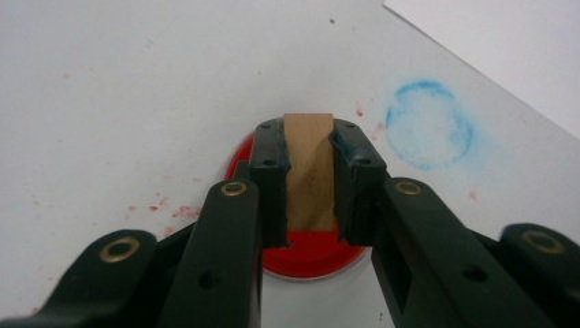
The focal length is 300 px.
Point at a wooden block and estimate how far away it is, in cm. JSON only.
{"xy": [307, 126], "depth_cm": 9.9}
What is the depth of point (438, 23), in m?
0.169
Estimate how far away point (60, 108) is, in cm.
17.4
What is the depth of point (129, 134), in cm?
16.8
